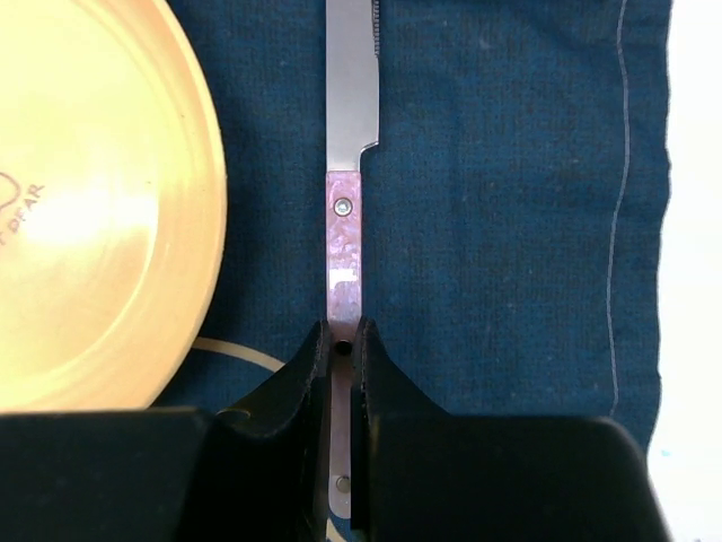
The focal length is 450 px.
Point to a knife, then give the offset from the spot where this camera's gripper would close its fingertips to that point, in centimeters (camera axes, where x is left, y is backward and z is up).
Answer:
(344, 260), offset (0.1, -0.2, 2.4)

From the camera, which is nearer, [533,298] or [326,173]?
[326,173]

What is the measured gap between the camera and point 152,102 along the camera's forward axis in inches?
5.98

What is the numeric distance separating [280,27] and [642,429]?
0.212 meters

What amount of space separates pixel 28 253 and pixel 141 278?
0.133 feet

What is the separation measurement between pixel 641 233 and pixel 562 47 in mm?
78

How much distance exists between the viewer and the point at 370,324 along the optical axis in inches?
5.44

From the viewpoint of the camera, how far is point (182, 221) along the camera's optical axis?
0.507ft

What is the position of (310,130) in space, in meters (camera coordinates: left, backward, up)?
(0.019, -0.162, 0.052)

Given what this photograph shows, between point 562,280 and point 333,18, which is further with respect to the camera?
point 562,280

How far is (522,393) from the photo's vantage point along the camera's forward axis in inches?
7.02

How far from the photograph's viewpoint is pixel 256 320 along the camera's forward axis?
16.7 centimetres

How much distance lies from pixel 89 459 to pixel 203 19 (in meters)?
0.164

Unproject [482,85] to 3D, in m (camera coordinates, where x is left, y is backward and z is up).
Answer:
(-0.044, -0.165, 0.070)

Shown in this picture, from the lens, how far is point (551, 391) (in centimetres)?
17.9

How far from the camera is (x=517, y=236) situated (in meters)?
0.172

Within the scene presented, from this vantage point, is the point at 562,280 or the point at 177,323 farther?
the point at 562,280

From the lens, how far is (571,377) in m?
0.179
